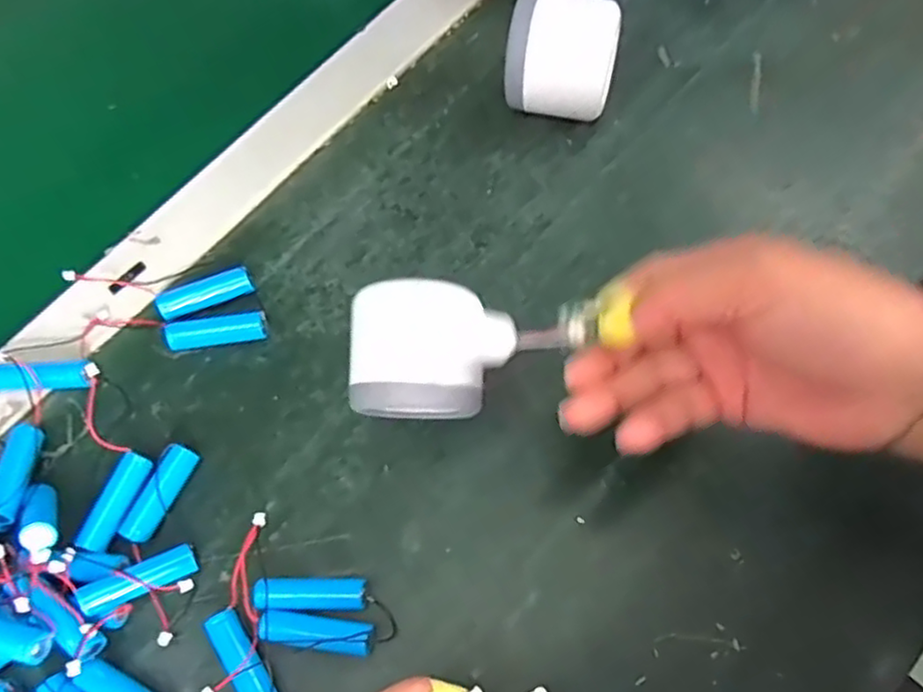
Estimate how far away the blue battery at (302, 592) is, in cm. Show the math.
Endpoints: (252, 593), (365, 593)
Actual size ≈ 5.2 cm
Size in pixels = 365 − 252 = 113 px
Focal length ≈ 690 px
Distance from the camera = focal length × actual size / size in pixels = 690 × 5.2 / 113 = 31.8 cm
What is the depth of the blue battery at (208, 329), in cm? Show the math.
Endpoints: (163, 338), (266, 323)
Actual size ≈ 5.5 cm
Size in pixels = √((266 − 163)² + (338 − 323)²) = 104 px
Distance from the camera = focal length × actual size / size in pixels = 690 × 5.5 / 104 = 36.5 cm
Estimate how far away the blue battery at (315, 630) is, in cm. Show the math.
Endpoints: (257, 624), (369, 640)
Actual size ≈ 5.2 cm
Size in pixels = √((369 − 257)² + (640 − 624)²) = 113 px
Distance from the camera = focal length × actual size / size in pixels = 690 × 5.2 / 113 = 31.8 cm
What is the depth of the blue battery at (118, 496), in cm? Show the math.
Endpoints: (141, 455), (86, 551)
Actual size ≈ 5.4 cm
Size in pixels = √((141 − 86)² + (551 − 455)²) = 111 px
Distance from the camera = focal length × actual size / size in pixels = 690 × 5.4 / 111 = 33.6 cm
